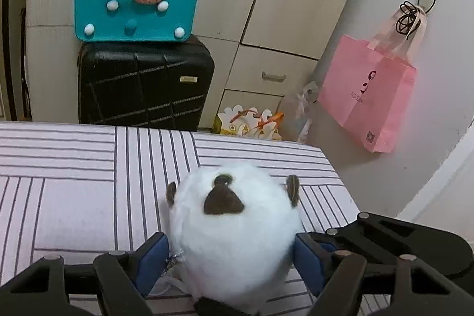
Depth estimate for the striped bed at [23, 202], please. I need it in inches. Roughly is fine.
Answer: 7in
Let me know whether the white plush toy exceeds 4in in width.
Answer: Nope
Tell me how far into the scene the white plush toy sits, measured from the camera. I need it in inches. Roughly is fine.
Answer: 5in
